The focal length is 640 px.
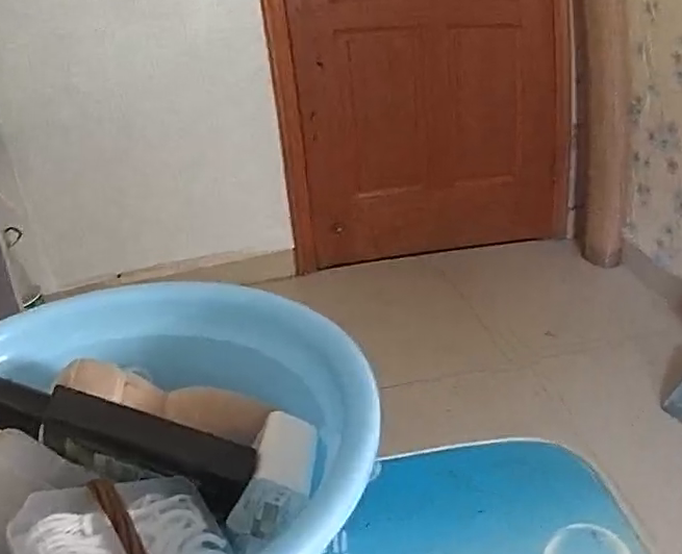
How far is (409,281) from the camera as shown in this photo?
1.738 meters

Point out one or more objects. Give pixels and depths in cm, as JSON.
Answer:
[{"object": "black bottle", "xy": [125, 430], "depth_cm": 22.7}, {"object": "light blue basin", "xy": [344, 378], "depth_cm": 26.5}]

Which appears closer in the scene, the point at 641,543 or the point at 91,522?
the point at 91,522

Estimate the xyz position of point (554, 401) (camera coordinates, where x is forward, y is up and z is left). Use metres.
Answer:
(1.271, -0.238, -0.453)

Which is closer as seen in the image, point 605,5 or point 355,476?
point 355,476

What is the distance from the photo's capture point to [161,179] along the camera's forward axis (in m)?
1.590

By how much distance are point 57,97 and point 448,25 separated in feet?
3.330

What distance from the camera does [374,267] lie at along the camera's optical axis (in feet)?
6.020

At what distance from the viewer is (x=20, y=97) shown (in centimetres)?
138.8

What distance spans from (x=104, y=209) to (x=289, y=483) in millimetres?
1487

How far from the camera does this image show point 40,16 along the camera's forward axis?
4.344ft

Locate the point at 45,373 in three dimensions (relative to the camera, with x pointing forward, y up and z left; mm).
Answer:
(333, -52, 167)

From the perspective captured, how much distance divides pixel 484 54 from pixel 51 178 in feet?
3.933

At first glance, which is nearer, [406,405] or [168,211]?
[406,405]

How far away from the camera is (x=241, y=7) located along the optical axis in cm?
146.6

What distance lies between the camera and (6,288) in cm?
130.0

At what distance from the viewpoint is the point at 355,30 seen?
1.566 m

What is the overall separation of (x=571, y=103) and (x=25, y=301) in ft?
5.327
